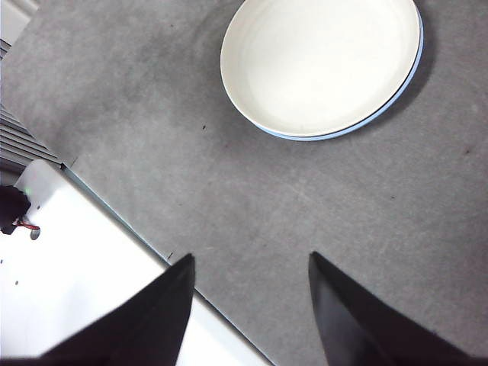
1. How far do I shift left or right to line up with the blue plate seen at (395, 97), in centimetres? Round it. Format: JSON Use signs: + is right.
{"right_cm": 13}
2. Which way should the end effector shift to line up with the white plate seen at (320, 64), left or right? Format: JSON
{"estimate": "right"}
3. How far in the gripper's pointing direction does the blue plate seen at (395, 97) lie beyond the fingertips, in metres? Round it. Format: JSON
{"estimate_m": 0.22}
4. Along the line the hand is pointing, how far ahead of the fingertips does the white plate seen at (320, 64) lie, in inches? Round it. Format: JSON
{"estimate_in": 11}
